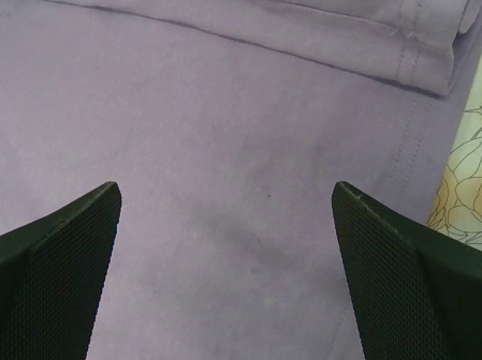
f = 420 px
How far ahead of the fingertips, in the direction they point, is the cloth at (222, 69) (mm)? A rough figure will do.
93
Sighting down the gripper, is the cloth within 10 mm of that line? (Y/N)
N.
